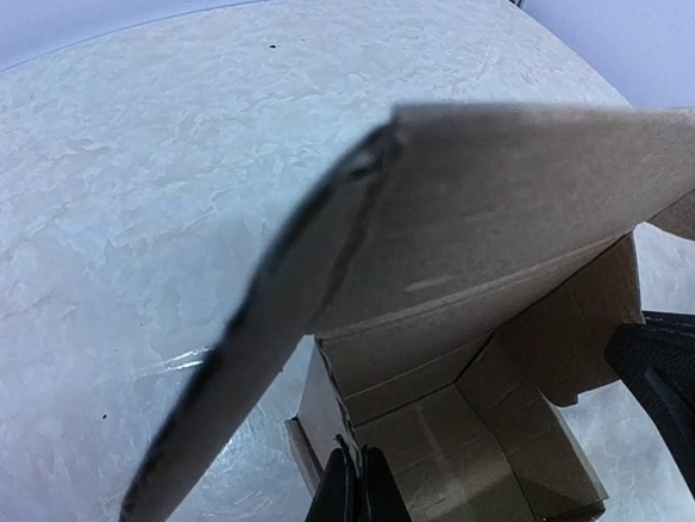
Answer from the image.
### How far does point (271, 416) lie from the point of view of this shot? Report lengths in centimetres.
about 21.5 centimetres

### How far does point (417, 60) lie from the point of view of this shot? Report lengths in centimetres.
about 41.9 centimetres

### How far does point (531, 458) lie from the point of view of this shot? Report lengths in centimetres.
about 18.9 centimetres

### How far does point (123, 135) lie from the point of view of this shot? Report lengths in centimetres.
about 30.7 centimetres

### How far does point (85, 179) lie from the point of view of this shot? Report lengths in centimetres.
about 27.9 centimetres

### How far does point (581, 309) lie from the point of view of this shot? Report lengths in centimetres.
about 13.0 centimetres

